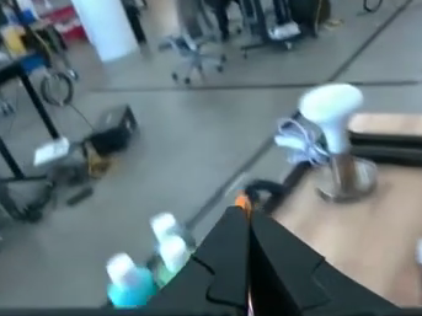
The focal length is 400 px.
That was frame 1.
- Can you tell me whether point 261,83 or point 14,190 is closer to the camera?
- Point 14,190.
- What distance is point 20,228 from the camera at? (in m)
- ~2.7 m.
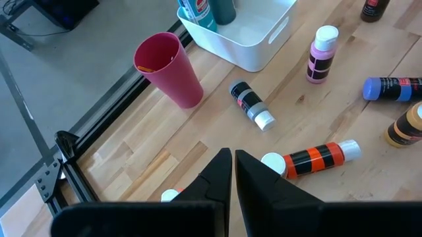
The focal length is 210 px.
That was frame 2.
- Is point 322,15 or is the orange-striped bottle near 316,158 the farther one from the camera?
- Point 322,15.
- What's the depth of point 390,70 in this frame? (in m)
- ~0.3 m.
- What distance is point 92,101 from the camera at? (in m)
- ~1.7 m.
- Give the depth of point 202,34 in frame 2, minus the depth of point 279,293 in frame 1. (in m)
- 0.3 m.
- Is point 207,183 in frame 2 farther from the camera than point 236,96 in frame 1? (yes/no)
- No.
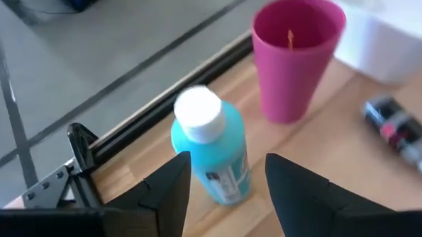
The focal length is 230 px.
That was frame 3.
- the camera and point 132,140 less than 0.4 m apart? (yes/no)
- Yes.
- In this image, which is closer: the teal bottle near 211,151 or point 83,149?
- The teal bottle near 211,151.
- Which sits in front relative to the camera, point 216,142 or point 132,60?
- Point 216,142.
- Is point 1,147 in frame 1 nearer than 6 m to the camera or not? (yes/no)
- Yes.
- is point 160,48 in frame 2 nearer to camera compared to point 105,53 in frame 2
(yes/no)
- Yes.
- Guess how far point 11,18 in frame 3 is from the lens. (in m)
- ~2.3 m.
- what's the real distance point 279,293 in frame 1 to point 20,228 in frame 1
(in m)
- ~3.0 m.
